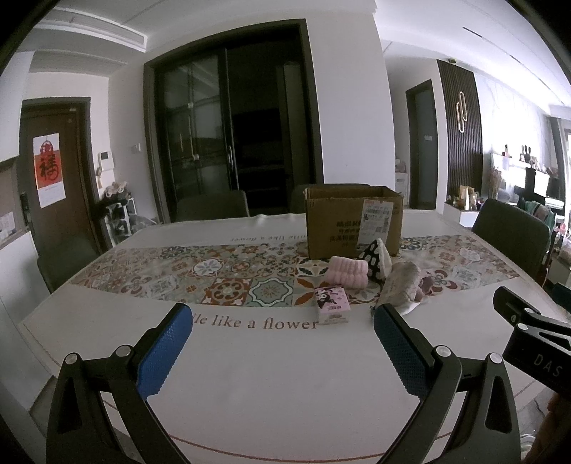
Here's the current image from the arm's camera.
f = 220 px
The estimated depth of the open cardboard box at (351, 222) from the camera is 49 centimeters.
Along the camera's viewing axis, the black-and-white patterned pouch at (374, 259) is 42 centimeters out.
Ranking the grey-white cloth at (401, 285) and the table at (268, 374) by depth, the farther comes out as the grey-white cloth.
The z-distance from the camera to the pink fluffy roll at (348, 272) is 38 centimeters.
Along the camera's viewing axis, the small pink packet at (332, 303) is 34 centimeters out.
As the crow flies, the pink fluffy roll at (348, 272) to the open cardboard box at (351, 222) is 15 centimeters.
